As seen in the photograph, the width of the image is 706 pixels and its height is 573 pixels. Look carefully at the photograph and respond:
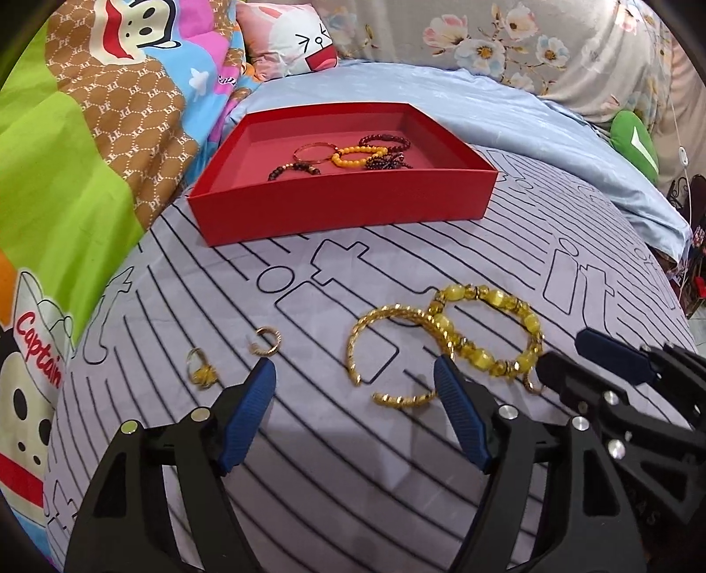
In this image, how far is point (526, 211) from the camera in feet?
0.783

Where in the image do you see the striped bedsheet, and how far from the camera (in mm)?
(309, 463), 107 mm

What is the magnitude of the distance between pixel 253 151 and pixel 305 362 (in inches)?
12.12

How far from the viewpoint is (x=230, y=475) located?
0.100 m

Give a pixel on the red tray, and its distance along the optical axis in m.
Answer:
(343, 211), 0.196 m

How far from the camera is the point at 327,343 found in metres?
0.149

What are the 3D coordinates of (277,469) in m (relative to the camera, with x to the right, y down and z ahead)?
(-0.036, 0.087, 0.104)

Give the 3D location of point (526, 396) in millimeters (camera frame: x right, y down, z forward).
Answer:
(99, 63, 123)

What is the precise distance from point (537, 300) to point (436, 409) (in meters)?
0.114

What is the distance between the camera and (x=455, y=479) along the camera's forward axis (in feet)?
0.326

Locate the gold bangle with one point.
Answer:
(388, 353)

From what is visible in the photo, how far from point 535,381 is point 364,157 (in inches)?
11.36

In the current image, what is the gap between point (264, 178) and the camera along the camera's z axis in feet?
0.883

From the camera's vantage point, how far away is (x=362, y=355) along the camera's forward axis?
144mm

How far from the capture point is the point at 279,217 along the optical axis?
0.628 ft

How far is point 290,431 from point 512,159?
0.436 metres

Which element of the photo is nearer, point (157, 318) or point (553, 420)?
point (553, 420)

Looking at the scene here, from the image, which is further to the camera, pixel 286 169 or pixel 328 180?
pixel 286 169

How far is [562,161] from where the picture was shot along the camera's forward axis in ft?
1.101

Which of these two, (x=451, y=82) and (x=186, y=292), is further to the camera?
(x=451, y=82)
